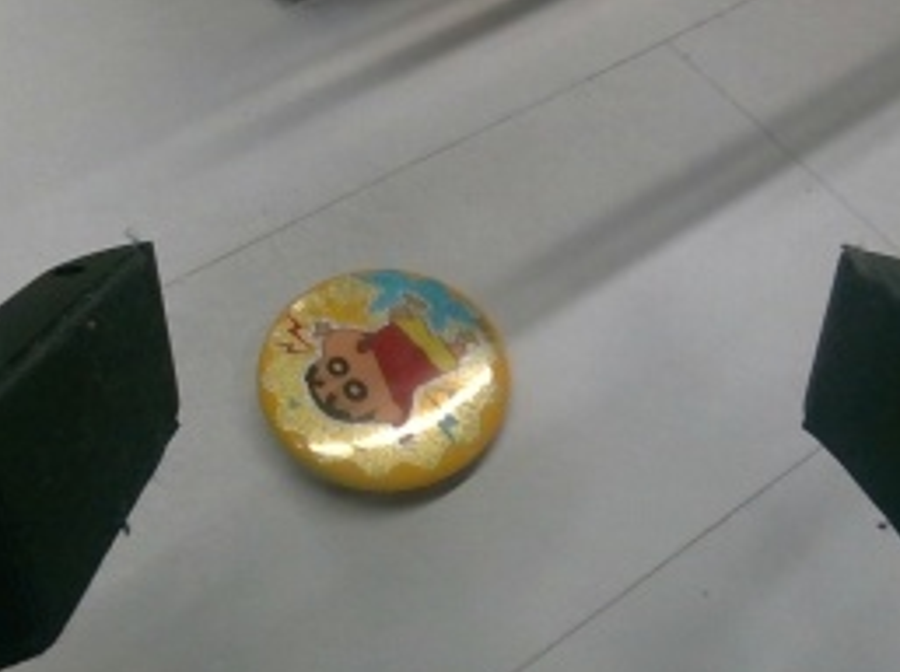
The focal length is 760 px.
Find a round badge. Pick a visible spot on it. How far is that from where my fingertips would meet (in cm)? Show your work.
Where the fingertips would meet: at (475, 324), depth ≈ 10.8 cm
Round badge: at (383, 351), depth ≈ 13.3 cm
Forward = object depth − fingertip depth = 13.3 − 10.8 = 2.5 cm
Right of the fingertips ≈ -1.5 cm
Down from the fingertips ≈ 0.4 cm
Straight-line distance = √(forward² + right² + down²) = √(2.5² + (-1.5)² + 0.4²) = 2.9 cm
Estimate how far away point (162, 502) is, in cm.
12.8
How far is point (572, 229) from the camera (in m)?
0.154
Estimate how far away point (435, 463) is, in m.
0.125
